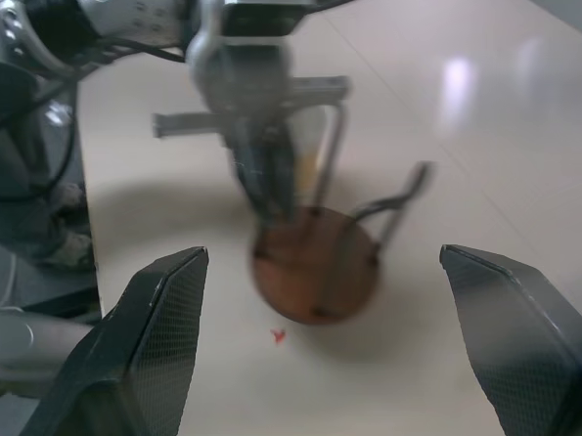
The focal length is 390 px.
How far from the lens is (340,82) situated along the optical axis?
0.834 ft

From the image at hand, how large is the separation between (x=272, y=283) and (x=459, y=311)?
0.695 feet

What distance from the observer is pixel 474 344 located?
84 millimetres

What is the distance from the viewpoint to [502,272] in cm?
7.7

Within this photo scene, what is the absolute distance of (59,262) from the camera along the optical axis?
1.049m

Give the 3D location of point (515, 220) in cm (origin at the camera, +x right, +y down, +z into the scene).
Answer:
(23.1, 0.3, 39.7)

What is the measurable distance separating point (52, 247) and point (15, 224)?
0.126m

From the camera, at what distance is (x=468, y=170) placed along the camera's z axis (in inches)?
17.06

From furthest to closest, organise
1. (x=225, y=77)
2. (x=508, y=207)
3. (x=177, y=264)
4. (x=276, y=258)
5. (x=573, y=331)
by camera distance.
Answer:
(x=508, y=207) → (x=276, y=258) → (x=225, y=77) → (x=177, y=264) → (x=573, y=331)

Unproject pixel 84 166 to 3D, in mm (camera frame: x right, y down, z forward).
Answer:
(-225, -56, 417)

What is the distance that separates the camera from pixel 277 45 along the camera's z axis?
212 millimetres

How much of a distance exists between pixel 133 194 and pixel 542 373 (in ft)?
1.285

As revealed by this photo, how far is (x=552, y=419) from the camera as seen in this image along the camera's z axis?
63 mm

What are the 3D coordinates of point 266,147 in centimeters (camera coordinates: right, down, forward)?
(-1.5, -4.2, 23.1)

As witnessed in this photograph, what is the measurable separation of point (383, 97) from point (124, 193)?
34.1cm

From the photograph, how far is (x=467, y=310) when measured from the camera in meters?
0.089

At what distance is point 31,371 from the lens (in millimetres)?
366

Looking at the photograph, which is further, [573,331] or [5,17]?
[5,17]

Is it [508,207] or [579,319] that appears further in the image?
[508,207]

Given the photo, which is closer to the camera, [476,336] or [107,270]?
[476,336]

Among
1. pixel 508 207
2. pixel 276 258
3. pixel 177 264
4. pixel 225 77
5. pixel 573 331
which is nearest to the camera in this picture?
pixel 573 331

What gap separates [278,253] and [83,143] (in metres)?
0.286

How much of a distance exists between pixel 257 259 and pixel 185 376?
227 millimetres
